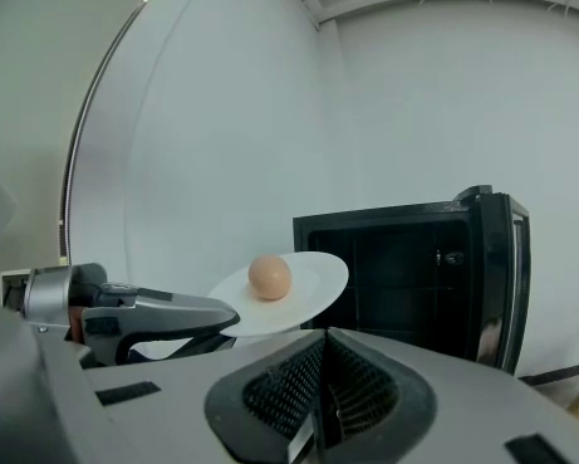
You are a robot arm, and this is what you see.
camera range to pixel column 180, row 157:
18.2 inches.
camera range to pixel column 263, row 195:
26.1 inches.
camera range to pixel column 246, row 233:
23.9 inches.
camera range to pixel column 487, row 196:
7.3 inches.
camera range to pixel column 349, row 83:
39.0 inches.
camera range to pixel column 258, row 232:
25.1 inches.
